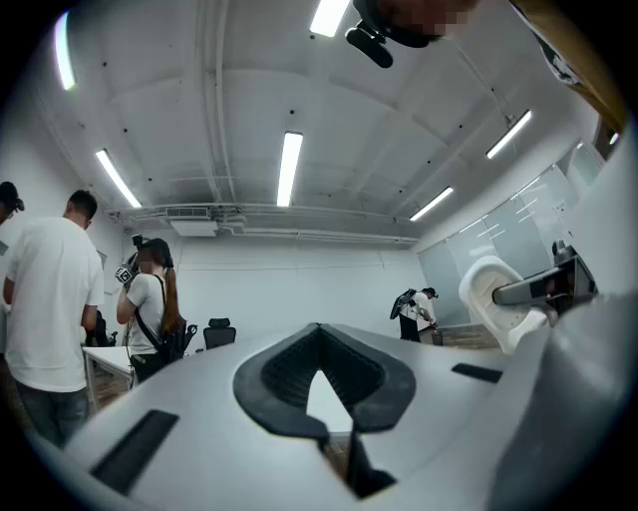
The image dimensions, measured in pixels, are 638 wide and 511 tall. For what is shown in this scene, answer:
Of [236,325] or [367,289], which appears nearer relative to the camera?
[236,325]

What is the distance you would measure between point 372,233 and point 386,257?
88.6 centimetres

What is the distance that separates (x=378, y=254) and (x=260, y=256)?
320.4 cm

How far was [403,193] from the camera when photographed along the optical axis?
140.57 inches

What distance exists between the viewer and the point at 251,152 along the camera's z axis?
208.6 centimetres

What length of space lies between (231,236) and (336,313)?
115.17 inches

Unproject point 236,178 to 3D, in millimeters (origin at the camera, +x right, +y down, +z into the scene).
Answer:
(-1544, -1424, 2480)

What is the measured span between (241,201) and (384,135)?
3147 millimetres

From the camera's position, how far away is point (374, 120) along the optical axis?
75.89 inches

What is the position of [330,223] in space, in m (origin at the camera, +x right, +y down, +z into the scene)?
(0.314, -0.775, 3.810)

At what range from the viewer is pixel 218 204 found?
2.174m

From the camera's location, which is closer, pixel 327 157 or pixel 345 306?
pixel 327 157

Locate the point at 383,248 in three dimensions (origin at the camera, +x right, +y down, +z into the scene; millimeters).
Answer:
(2002, -158, 4413)

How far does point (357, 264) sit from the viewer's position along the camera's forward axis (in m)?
3.844

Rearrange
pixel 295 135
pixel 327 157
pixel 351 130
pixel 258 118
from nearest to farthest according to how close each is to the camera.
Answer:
pixel 295 135
pixel 258 118
pixel 351 130
pixel 327 157

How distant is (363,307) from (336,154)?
3364 mm

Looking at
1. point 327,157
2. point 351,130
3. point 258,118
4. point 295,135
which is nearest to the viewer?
point 295,135

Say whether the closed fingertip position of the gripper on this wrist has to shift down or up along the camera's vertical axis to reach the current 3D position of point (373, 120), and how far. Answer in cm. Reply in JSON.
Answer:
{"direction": "up", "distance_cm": 225.4}

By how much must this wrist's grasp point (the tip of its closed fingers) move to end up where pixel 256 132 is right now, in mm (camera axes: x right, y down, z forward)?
(-929, -1867, 1694)

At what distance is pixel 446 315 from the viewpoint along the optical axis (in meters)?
3.287

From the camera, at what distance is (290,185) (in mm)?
1965

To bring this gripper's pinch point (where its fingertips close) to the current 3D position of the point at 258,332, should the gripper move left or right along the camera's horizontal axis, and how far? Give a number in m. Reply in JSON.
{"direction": "left", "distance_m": 1.136}

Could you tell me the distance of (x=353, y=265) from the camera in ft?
12.423

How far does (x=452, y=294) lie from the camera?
3192 millimetres

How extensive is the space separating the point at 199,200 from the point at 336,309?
3764 mm

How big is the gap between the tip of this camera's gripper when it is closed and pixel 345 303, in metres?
3.430
